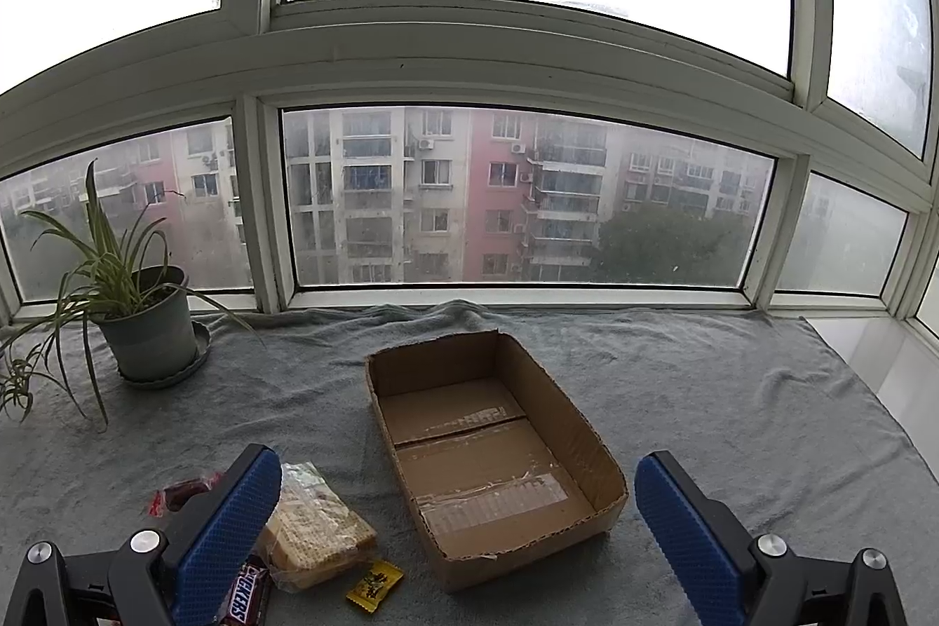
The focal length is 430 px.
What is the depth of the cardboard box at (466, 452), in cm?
40.7
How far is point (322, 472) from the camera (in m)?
0.391
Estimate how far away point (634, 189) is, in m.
0.618
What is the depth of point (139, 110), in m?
0.407
